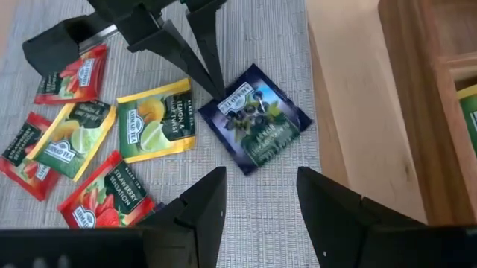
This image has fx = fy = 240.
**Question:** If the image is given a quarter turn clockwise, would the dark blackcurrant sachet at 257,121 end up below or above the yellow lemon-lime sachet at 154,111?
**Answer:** below

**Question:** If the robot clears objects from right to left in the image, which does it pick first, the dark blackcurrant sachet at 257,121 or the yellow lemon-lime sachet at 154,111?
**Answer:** the dark blackcurrant sachet

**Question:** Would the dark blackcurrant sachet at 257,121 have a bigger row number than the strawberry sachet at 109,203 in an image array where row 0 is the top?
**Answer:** no

